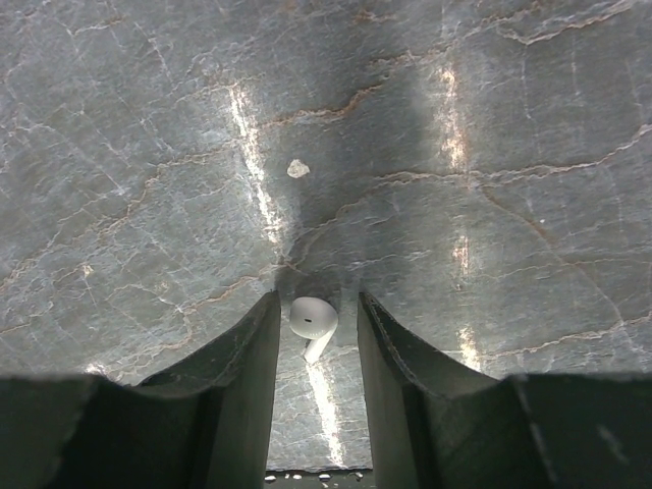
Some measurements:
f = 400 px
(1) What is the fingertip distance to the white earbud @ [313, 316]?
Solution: 0.6 centimeters
